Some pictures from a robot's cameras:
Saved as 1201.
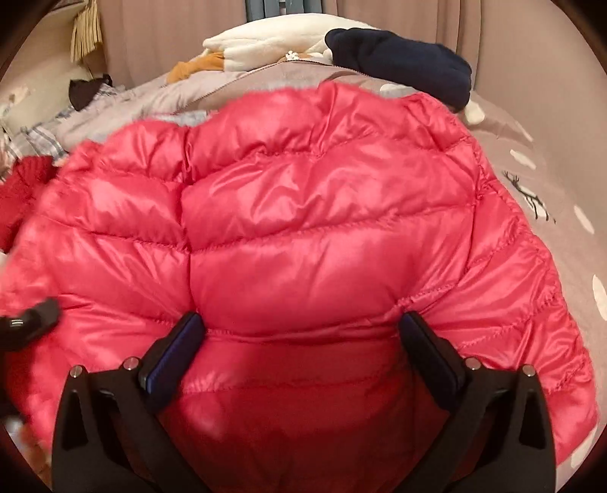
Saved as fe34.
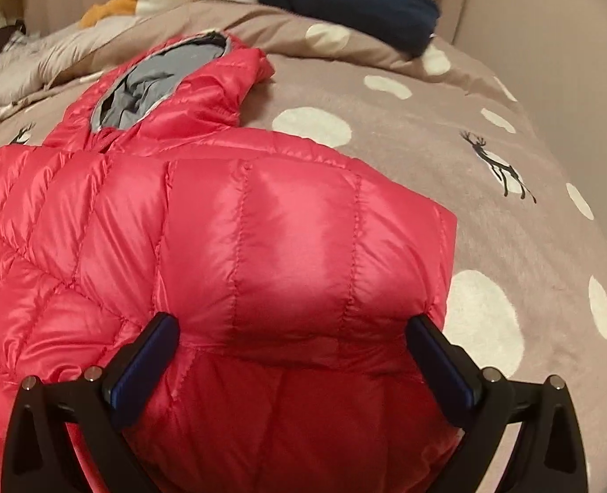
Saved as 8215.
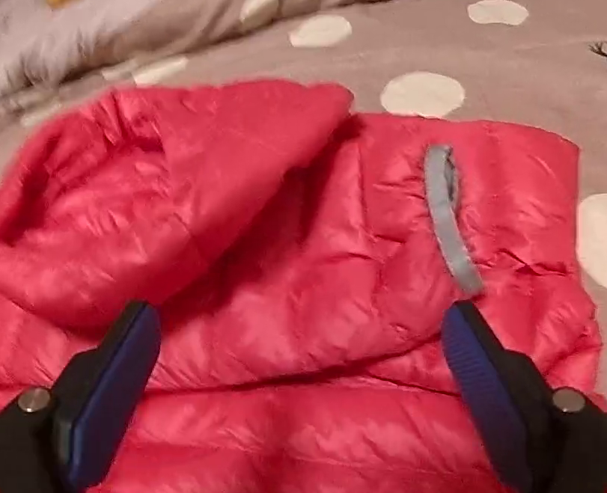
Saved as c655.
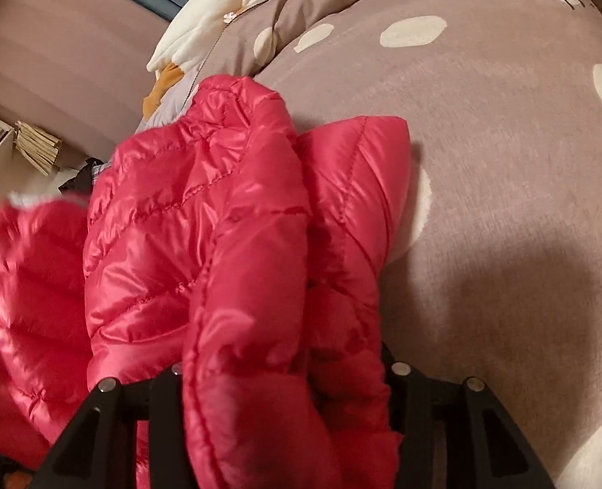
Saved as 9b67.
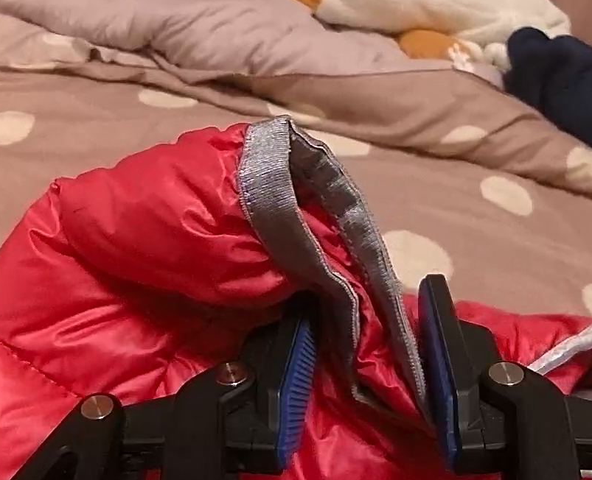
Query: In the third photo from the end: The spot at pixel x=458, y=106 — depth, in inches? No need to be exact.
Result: 13 in
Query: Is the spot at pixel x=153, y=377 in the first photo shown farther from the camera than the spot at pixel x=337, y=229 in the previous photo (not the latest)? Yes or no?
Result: no
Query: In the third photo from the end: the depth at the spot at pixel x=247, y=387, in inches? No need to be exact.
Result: 8 in
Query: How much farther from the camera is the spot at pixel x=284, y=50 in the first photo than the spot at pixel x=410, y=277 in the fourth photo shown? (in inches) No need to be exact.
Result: 14 in
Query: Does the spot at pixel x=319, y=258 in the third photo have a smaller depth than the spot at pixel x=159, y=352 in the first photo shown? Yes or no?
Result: no
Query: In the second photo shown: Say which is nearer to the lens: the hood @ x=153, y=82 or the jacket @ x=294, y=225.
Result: the jacket
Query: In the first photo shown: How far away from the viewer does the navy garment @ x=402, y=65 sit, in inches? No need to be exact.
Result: 13 in
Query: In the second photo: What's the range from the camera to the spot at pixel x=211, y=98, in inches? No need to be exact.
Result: 7 in
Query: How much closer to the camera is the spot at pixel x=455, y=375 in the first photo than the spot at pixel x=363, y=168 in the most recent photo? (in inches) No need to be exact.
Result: 16 in
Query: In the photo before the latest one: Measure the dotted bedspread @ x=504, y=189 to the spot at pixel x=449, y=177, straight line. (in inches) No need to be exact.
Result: 1 in
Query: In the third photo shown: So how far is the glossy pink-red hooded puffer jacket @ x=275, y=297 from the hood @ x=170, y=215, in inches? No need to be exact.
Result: 2 in
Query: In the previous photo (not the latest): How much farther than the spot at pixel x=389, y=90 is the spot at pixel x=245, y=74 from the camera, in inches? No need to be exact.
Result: 8 in
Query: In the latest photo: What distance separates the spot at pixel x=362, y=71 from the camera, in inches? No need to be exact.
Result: 19 in
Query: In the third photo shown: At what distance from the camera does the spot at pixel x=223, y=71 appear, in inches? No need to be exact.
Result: 19 in
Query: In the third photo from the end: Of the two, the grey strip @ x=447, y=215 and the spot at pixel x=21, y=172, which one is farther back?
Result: the spot at pixel x=21, y=172
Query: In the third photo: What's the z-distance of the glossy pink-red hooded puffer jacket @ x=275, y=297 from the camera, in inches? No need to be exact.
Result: 8 in
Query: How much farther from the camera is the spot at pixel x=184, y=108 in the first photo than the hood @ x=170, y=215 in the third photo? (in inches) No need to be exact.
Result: 8 in
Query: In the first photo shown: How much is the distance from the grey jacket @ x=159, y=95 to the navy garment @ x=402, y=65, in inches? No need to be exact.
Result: 22 in
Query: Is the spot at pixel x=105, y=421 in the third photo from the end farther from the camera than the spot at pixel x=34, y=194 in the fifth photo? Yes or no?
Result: no
